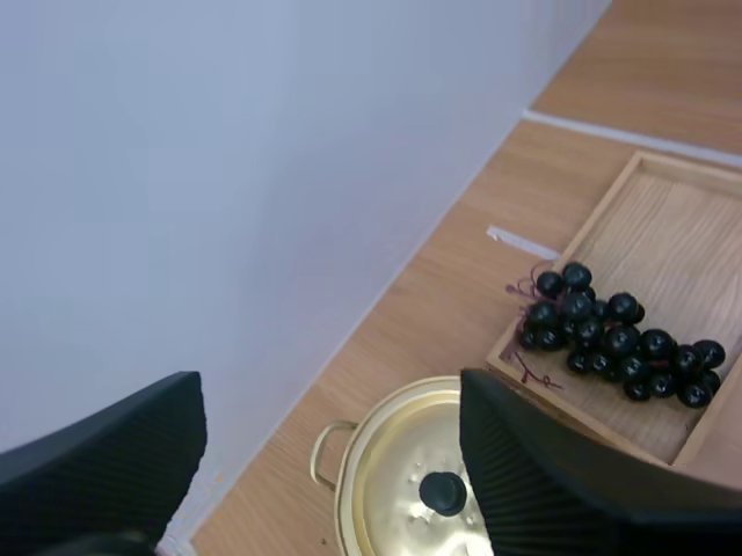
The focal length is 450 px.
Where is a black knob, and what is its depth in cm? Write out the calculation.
Pixel: (442, 489)
Opposite edges: (443, 473), (443, 514)
Span in pixels = 514 - 473 = 41 px
True span ≈ 2.5 cm
Depth = focal length · true span / span in pixels = 450 · 2.5 / 41 = 27.4 cm
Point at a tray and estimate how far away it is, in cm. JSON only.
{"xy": [661, 240], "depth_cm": 39.1}
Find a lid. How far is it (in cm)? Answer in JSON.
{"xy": [406, 497], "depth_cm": 30.6}
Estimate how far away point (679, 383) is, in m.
0.315
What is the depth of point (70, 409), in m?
0.305
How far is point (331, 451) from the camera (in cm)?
42.2
